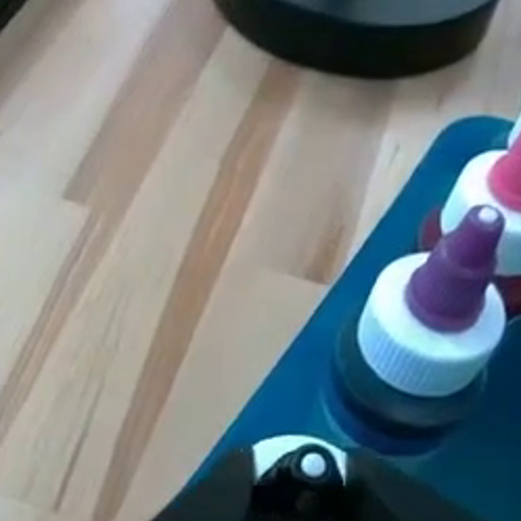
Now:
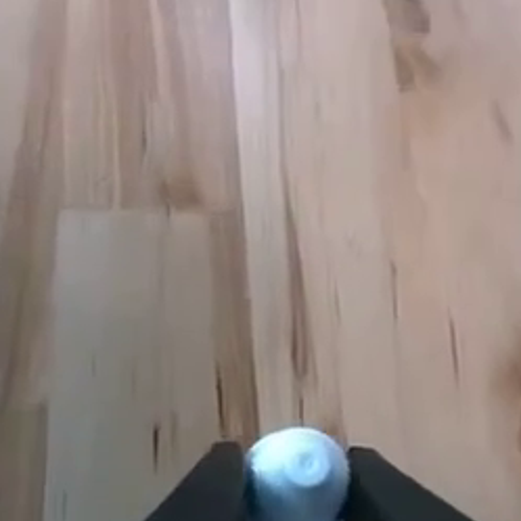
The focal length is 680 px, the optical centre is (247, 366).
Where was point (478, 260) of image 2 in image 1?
out of view
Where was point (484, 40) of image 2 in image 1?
out of view
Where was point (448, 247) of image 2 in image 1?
out of view
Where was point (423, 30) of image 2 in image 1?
out of view
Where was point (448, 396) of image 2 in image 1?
out of view
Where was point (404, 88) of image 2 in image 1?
out of view
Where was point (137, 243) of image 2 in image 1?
out of view
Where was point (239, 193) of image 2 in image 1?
out of view
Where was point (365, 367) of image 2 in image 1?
out of view
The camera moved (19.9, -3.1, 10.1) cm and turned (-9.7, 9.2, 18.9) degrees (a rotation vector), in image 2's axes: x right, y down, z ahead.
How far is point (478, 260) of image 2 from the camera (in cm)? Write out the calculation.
Same point in image 1: out of view, so can't triangulate
Depth by eye ≈ 16.3 cm
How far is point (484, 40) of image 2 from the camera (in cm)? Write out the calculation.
Same point in image 1: out of view, so can't triangulate
Depth by eye ≈ 19.1 cm
